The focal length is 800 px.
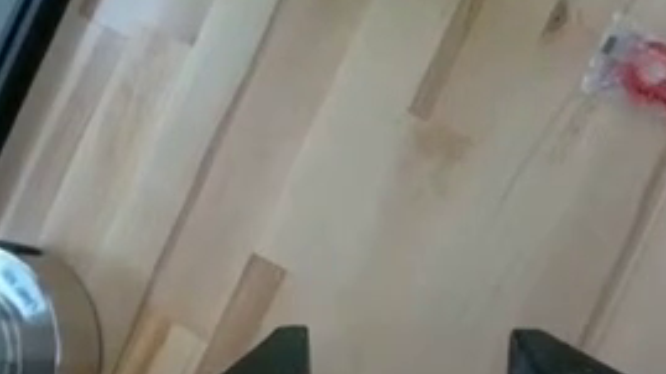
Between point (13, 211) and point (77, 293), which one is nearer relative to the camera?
point (77, 293)

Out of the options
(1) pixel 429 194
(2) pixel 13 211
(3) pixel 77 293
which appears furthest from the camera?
(2) pixel 13 211

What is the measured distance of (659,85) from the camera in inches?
13.87

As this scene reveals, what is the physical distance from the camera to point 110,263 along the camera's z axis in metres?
0.446

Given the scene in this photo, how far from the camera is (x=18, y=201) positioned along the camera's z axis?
47.9cm

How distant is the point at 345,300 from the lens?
39.0cm

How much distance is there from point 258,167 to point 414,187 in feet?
0.282

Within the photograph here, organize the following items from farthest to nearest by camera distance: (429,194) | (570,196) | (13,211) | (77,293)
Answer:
(13,211) > (77,293) > (429,194) > (570,196)

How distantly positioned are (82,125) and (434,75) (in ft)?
0.690

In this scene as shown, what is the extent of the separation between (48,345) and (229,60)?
0.586ft

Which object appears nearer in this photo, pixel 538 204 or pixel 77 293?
pixel 538 204

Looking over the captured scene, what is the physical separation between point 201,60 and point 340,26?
0.270 ft

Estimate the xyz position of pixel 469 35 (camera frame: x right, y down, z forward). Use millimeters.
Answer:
(66, -72, 390)

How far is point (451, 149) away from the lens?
0.383 meters

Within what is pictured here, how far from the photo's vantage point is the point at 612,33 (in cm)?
36.4

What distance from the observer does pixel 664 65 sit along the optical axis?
353 millimetres

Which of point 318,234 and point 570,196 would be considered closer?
point 570,196

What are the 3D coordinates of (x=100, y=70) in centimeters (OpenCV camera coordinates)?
(-13.6, -6.7, 47.2)

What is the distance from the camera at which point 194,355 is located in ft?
1.367

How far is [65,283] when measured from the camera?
440mm

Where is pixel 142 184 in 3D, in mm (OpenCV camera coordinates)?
(-106, -1, 447)

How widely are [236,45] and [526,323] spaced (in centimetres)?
21.2

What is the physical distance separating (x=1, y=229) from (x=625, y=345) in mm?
356
